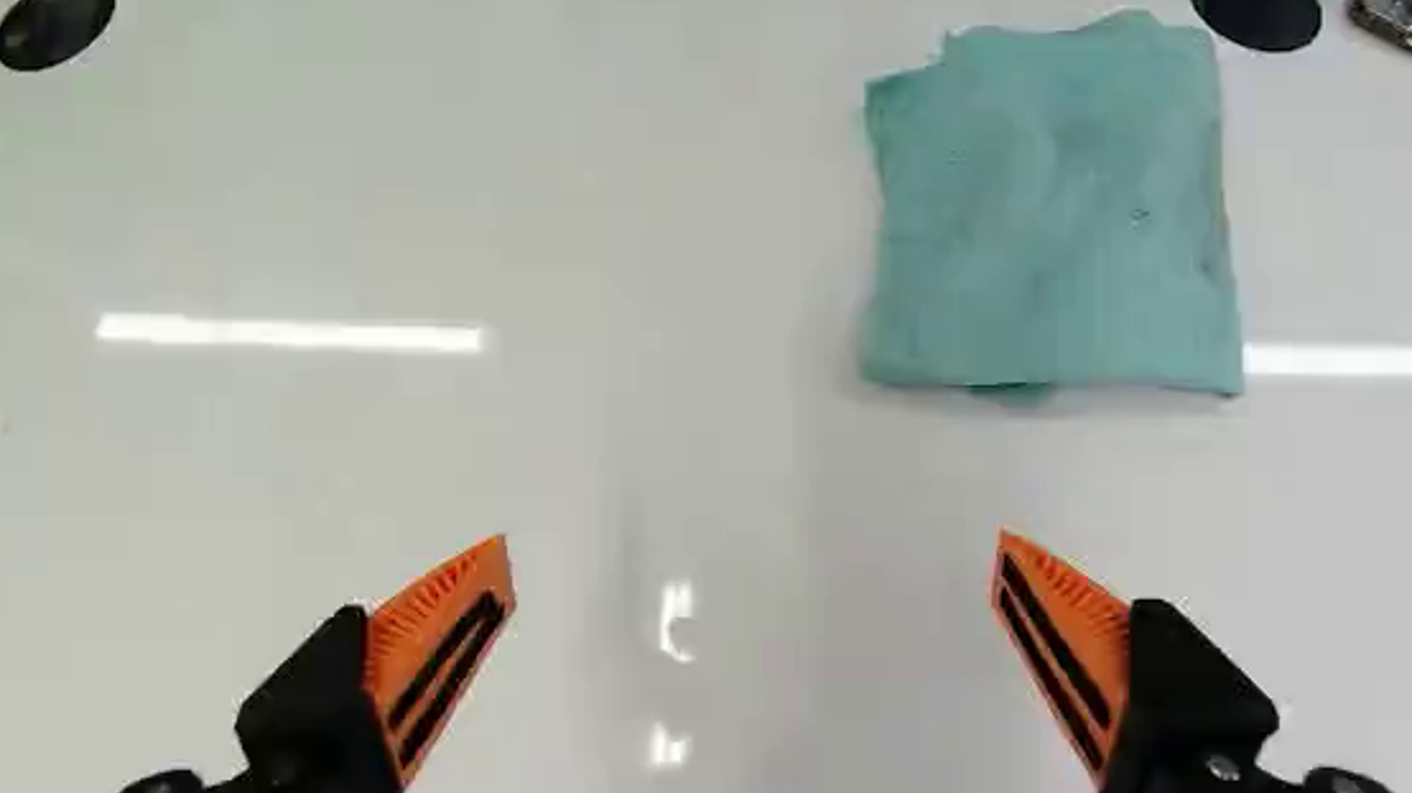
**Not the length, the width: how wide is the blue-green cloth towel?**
7.2 inches

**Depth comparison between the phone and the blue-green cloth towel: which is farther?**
The phone

